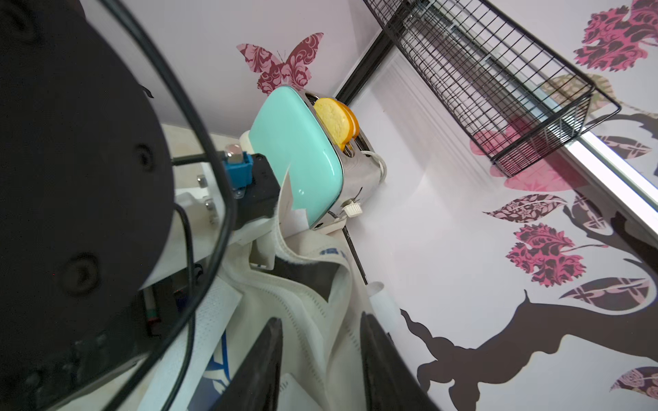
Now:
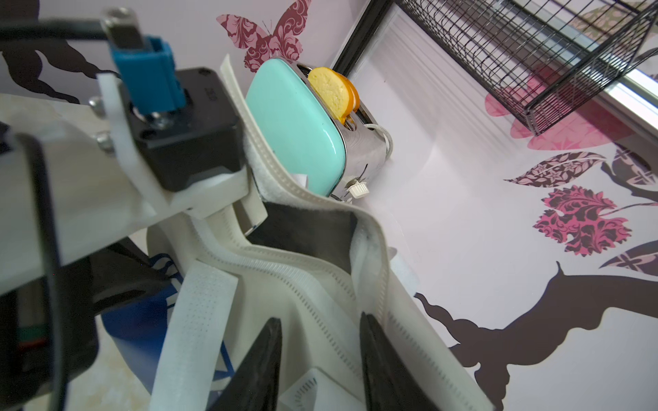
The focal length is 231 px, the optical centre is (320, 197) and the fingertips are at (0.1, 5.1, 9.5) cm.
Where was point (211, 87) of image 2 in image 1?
[264, 169]
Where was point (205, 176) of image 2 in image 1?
[253, 220]
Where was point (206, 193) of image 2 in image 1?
[252, 230]
